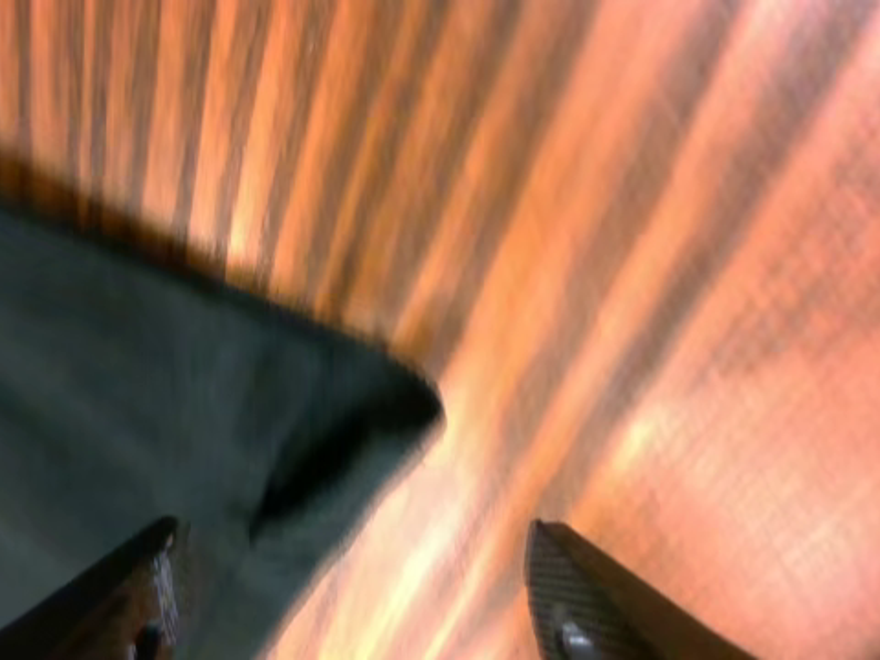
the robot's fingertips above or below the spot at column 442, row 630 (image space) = above
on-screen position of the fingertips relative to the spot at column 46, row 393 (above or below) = below
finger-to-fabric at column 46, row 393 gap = 6.9cm
